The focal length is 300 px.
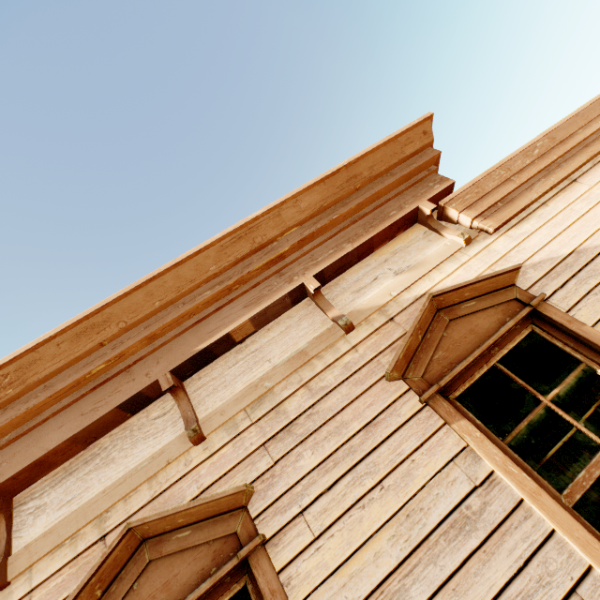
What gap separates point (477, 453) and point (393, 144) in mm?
2863

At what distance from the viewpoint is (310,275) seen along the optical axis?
2658 mm

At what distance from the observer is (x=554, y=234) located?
8.70 ft

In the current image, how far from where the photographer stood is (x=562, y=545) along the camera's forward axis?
1.50 m

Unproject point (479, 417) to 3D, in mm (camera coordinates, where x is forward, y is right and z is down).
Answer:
(2104, 1259, 825)

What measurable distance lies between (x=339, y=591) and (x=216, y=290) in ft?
6.92

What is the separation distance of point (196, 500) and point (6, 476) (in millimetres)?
1448

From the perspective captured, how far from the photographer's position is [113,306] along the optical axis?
246cm

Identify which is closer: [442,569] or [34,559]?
[442,569]

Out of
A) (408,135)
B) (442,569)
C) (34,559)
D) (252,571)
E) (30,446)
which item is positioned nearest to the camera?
(442,569)

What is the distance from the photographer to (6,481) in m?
2.09

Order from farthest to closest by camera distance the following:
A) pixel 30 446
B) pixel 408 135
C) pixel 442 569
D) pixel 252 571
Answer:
pixel 408 135 > pixel 30 446 > pixel 252 571 > pixel 442 569

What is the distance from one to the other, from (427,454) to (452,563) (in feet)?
1.67

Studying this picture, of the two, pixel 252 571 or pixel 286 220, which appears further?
pixel 286 220

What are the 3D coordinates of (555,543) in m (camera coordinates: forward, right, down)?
(1.50, 1.28, 1.22)

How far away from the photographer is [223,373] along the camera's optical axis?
97.9 inches

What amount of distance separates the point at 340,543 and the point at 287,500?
14.7 inches

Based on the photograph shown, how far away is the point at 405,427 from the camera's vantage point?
1960 mm

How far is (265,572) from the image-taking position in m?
1.64

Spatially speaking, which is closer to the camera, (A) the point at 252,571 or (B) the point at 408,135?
(A) the point at 252,571

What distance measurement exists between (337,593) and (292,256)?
2307 mm

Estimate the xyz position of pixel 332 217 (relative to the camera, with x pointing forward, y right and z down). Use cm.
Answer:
(286, 31, -79)

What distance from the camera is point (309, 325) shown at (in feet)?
8.53
